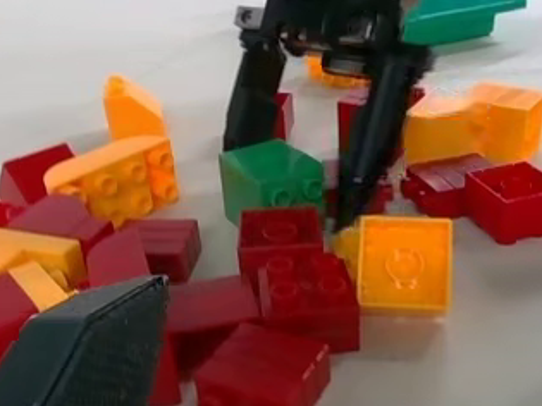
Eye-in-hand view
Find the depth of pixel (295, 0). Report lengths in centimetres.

30 centimetres.

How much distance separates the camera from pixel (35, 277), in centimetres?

I'd say 23 centimetres.

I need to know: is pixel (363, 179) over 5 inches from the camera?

yes

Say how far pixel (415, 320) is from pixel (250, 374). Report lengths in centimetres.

It comes to 7 centimetres.

